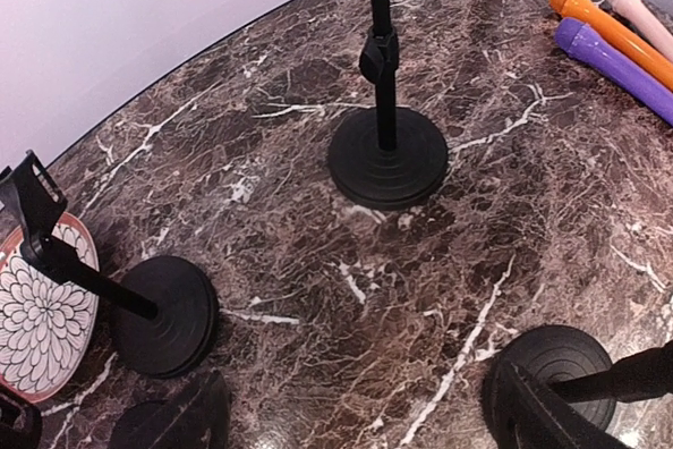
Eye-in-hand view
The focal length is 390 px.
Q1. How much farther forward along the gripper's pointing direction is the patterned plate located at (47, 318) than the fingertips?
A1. 15.5cm.

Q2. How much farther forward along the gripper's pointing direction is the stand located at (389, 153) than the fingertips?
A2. 26.6cm.

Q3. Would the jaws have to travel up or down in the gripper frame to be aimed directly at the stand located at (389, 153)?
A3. Down.

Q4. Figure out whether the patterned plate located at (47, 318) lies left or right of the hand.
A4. Left.

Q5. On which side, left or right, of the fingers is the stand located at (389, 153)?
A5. Right.

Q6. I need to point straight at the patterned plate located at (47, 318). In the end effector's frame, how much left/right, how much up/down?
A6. 32.2cm to the left / 16.0cm down.

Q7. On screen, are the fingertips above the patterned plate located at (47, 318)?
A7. No.

